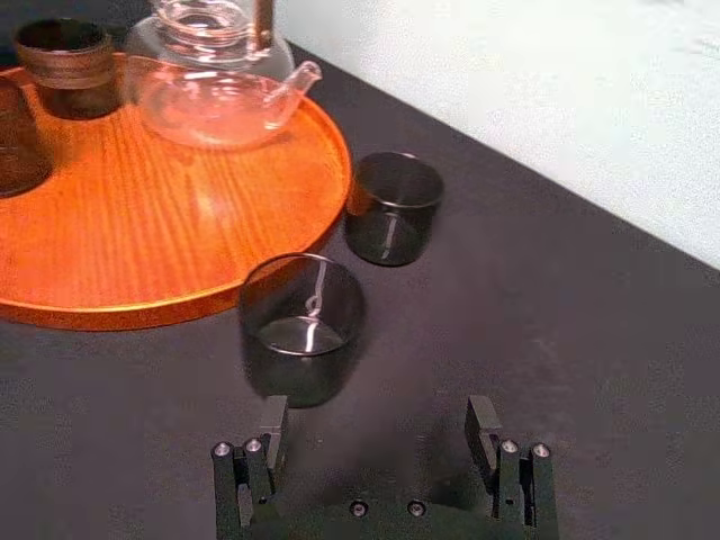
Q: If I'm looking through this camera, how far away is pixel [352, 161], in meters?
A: 0.413 metres
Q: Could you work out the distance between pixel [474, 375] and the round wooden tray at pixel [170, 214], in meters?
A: 0.241 metres
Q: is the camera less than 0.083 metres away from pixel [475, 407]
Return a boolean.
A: false
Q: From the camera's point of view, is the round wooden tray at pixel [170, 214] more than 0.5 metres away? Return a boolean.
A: false
